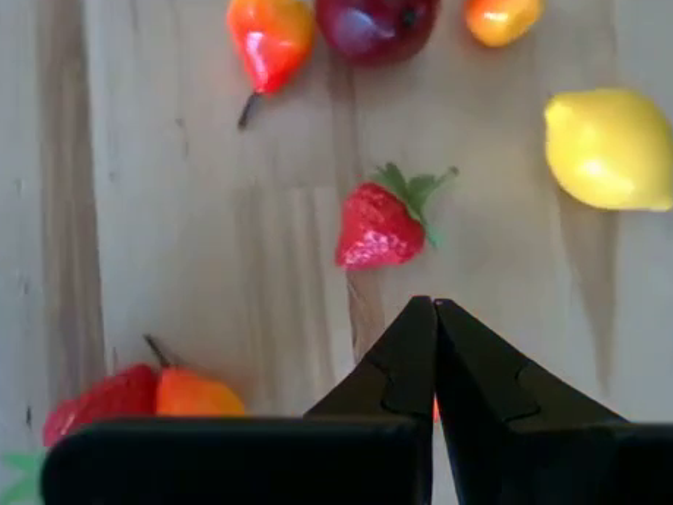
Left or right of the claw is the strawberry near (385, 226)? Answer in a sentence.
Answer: With respect to the fingers, the strawberry near (385, 226) is located on the left.
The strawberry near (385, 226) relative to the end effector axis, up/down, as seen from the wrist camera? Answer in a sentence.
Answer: Measured in the wrist cam image, the strawberry near (385, 226)'s vertical distance from the end effector's aim line is 0.007 m up.
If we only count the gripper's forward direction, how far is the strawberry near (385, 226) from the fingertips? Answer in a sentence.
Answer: Measured along the approach axis, the fingertips are short of the strawberry near (385, 226) by 0.054 m.
